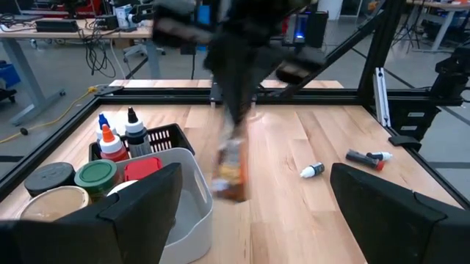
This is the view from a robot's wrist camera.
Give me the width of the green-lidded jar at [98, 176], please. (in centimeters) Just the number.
4
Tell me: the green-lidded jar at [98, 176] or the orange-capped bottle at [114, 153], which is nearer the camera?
green-lidded jar
